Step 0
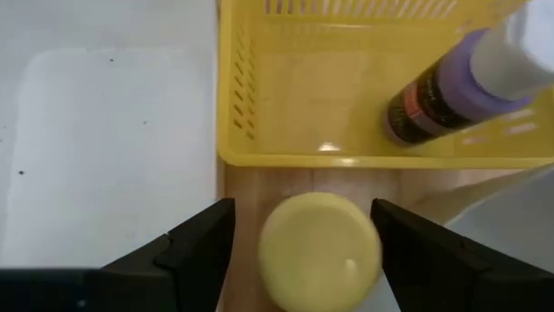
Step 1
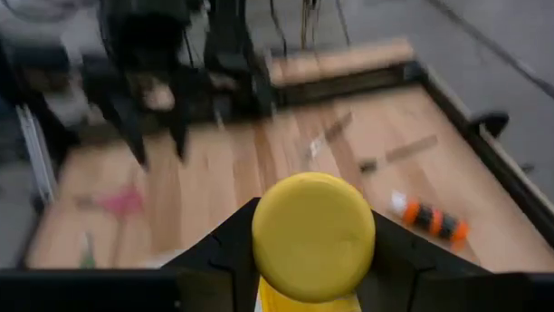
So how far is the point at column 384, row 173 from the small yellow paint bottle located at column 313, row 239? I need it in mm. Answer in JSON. {"result_mm": 435}
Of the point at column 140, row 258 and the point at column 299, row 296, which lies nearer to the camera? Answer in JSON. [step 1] {"result": "point at column 299, row 296"}
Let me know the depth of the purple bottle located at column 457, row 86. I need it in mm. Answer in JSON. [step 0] {"result_mm": 111}
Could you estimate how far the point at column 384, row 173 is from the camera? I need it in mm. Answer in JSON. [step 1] {"result_mm": 478}
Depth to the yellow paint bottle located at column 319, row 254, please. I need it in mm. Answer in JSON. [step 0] {"result_mm": 69}
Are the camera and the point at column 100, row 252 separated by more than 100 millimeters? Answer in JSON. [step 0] {"result": true}
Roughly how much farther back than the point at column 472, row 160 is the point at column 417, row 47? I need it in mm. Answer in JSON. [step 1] {"result_mm": 1808}
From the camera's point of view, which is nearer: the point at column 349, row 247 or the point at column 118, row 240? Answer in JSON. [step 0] {"result": "point at column 349, row 247"}
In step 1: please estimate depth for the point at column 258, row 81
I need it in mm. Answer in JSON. {"result_mm": 576}
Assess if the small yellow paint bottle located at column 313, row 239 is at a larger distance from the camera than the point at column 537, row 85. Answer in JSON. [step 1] {"result": false}
